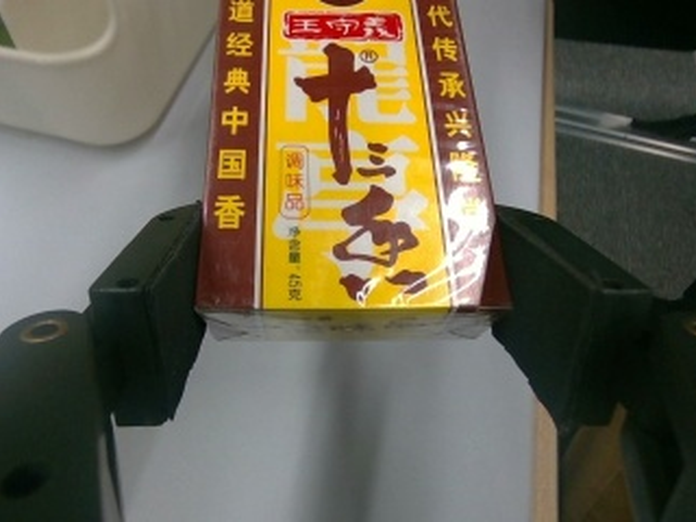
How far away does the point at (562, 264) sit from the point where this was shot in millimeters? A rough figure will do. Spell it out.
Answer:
Seventy-two millimetres
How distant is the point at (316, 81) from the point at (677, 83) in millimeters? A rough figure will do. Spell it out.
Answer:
One thousand five hundred ninety-four millimetres
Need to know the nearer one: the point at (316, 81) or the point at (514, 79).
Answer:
The point at (316, 81)
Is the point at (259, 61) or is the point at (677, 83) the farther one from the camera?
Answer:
The point at (677, 83)
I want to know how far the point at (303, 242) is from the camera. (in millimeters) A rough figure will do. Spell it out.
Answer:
Eighty-three millimetres
